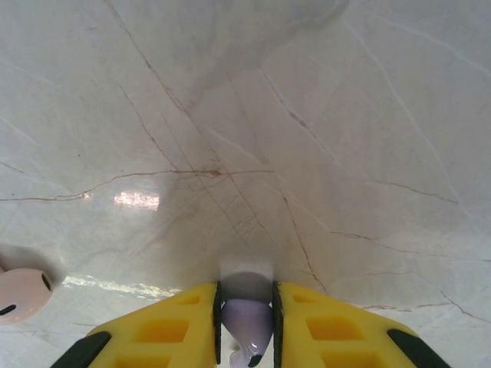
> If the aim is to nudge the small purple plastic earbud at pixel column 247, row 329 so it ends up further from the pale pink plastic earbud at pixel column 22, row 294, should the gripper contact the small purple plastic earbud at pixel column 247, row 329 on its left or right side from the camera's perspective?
Left.
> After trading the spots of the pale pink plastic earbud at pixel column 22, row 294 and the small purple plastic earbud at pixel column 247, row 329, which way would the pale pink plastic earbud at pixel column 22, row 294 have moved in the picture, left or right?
Right.
